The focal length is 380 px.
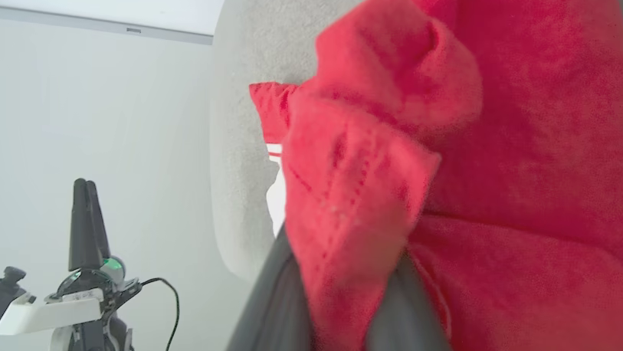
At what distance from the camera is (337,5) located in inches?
11.04

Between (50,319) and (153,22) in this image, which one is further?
(153,22)

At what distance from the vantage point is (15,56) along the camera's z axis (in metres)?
0.934

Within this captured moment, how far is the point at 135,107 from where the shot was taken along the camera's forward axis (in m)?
1.046

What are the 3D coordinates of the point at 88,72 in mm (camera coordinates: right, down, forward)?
(-607, -282, 1026)

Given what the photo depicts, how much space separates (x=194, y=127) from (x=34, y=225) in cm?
43.1

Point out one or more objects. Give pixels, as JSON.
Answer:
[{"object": "shirt", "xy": [536, 110]}]

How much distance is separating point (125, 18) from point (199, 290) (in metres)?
0.795

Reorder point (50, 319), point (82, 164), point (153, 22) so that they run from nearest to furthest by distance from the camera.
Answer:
point (50, 319) < point (82, 164) < point (153, 22)

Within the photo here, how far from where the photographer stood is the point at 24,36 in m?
0.963

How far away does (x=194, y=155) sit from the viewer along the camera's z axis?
1029mm

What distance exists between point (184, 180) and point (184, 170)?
2.7 cm

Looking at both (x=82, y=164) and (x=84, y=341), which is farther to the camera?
(x=82, y=164)

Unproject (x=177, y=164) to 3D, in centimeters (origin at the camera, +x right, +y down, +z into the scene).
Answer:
(-36.2, -3.2, 103.2)

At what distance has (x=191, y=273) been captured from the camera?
40.99 inches

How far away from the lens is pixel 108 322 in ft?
1.215

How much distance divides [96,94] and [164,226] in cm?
40.1

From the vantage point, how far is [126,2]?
0.984 meters
